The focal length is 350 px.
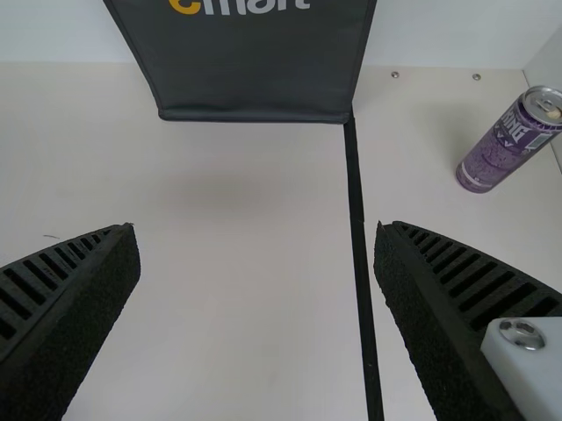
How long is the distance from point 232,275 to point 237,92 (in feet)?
0.847

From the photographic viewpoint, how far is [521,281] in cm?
7.7

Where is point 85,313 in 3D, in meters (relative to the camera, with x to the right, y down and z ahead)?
(-0.047, 0.025, 0.081)

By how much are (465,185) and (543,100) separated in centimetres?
14.8

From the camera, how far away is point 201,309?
0.420 m

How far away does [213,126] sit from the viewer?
0.534 m

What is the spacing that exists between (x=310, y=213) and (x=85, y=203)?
31.3cm

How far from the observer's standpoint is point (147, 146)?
0.517 meters

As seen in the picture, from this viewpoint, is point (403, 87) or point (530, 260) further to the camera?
point (403, 87)

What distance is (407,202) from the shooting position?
1.589 feet

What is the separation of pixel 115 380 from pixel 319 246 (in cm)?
28.6

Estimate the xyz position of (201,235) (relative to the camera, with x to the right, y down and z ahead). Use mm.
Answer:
(-107, 34, 459)

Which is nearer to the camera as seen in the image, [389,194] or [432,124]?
[389,194]

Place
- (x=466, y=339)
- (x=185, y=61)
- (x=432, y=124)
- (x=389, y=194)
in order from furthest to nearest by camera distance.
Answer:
1. (x=432, y=124)
2. (x=389, y=194)
3. (x=185, y=61)
4. (x=466, y=339)

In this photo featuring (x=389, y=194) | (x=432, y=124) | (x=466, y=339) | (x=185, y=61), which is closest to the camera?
(x=466, y=339)

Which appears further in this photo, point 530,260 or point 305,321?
point 530,260

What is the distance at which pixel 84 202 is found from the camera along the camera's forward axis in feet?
1.566

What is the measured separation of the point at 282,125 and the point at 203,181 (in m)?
0.151

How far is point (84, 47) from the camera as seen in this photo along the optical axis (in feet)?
1.852

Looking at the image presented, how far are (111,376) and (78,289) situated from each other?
38.0 centimetres

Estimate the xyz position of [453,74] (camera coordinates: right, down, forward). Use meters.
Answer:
(0.296, -0.235, 0.589)

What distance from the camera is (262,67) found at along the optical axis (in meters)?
0.451

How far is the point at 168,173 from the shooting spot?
49.9 centimetres
